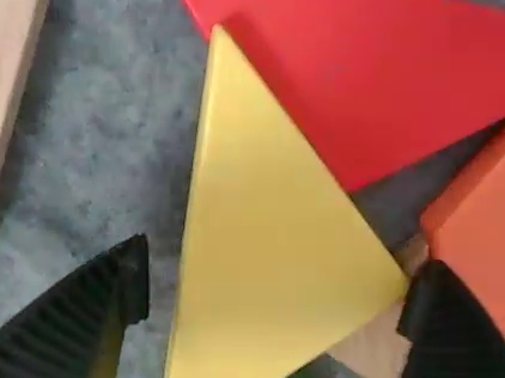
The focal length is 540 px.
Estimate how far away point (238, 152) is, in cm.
10.7
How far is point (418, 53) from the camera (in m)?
0.108
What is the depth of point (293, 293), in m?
0.116
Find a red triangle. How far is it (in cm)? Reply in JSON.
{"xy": [385, 69], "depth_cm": 10.9}
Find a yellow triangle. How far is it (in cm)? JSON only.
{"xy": [286, 270], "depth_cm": 11.5}
